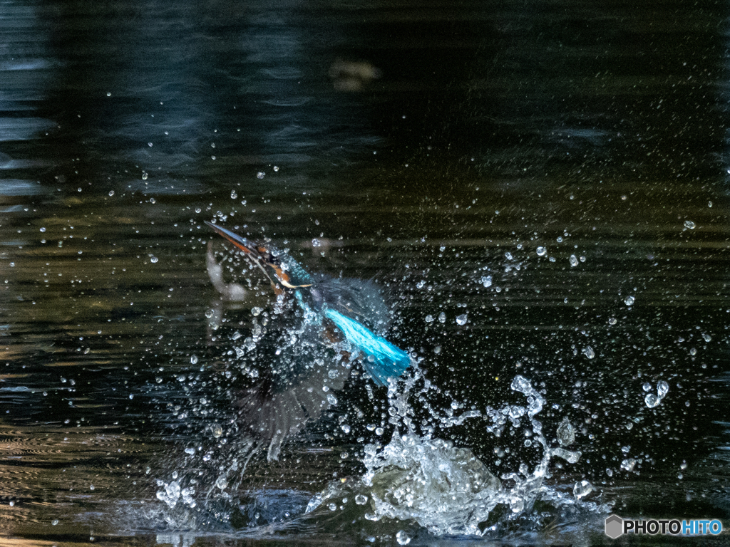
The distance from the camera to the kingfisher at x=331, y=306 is 39.6 cm.
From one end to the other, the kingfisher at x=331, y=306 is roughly 15.5 cm.
